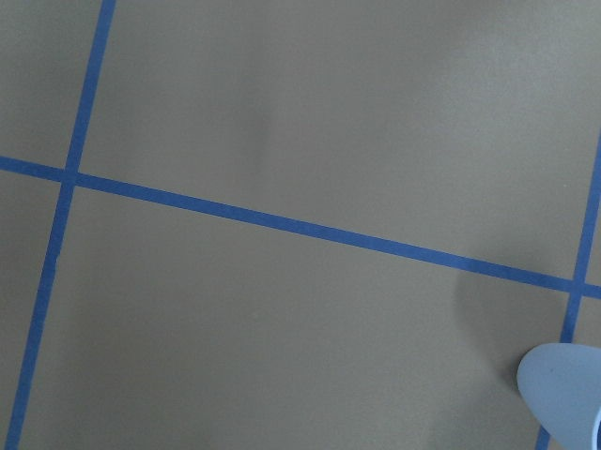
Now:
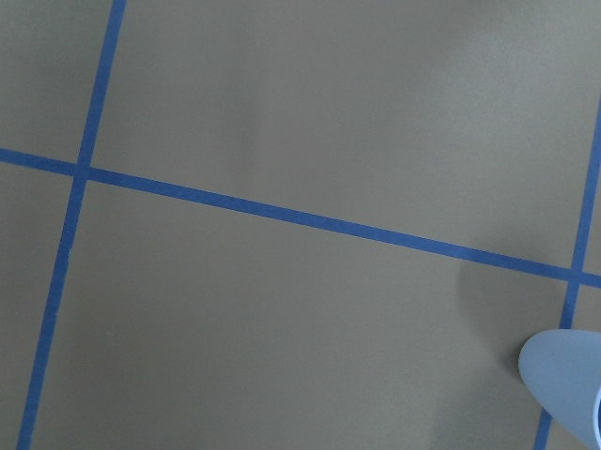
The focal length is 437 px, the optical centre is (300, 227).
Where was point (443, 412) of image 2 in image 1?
[439, 426]
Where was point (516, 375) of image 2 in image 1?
[515, 390]
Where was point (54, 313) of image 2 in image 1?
[42, 321]
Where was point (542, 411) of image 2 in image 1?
[540, 428]
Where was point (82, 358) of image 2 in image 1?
[69, 367]
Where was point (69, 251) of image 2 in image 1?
[57, 259]
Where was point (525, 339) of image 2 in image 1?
[524, 352]
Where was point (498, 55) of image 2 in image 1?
[499, 58]
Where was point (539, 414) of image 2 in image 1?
[537, 431]
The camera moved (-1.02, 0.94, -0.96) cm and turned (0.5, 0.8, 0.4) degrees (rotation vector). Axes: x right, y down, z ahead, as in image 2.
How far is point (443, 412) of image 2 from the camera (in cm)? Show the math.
In image 1: (439, 426)
Lens distortion: small
Corrected for the turn = (439, 426) rotated by (-0.5, -0.8, -0.4) degrees = (434, 429)
Disparity in y = 429 − 412 = 17 px
Pixels from centre = 429 − 227 = 202 px
Depth = (focal length × move down − pixels from centre × move ahead) ÷ disparity = (437 × 0.94 − 202 × (-0.96)) ÷ 17 = (410.78 − (-193.92)) ÷ 17 = 604.7 ÷ 17 = 35.6 cm
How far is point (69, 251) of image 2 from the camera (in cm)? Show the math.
In image 1: (57, 259)
Lens distortion: small
Corrected for the turn = (57, 259) rotated by (-0.5, -0.8, -0.4) degrees = (49, 265)
Disparity in x = 49 − 69 = -20 px
Pixels from centre = 49 − 300 = -251 px
Depth = (focal length × move right − pixels from centre × move ahead) ÷ disparity = (437 × (-1.02) − (-251) × (-0.96)) ÷ (-20) = (-445.74 − 240.96) ÷ (-20) = -686.7 ÷ (-20) = 34.3 cm
